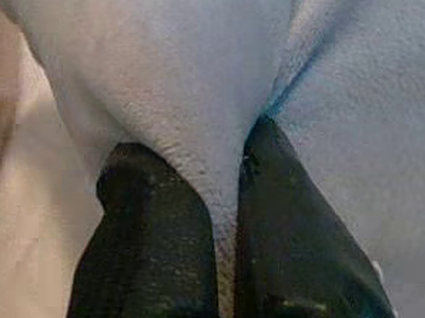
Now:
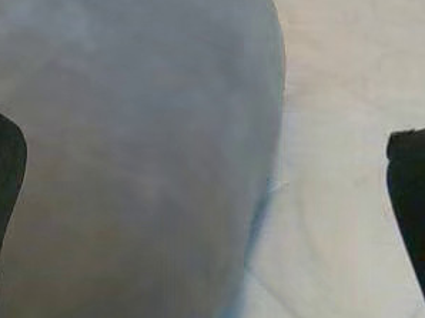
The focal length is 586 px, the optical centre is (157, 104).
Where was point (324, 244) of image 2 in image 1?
hidden
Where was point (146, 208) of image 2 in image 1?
hidden
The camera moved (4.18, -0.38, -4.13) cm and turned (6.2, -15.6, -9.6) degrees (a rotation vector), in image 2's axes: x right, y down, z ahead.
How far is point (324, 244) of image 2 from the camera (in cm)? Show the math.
Same point in image 1: hidden, so can't triangulate
Depth ≈ 38.6 cm
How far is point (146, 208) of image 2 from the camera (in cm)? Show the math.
Same point in image 1: hidden, so can't triangulate
Depth ≈ 24.9 cm
